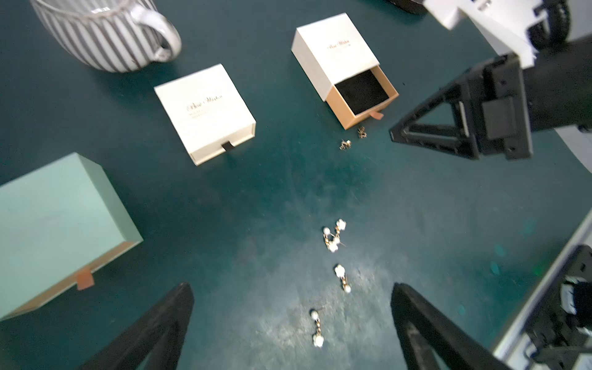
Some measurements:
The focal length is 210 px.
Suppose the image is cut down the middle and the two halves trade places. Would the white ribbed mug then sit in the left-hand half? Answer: no
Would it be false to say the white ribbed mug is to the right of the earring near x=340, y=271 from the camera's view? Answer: yes
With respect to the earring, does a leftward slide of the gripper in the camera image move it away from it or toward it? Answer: away from it
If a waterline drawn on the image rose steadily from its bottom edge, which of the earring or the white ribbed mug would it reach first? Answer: the earring
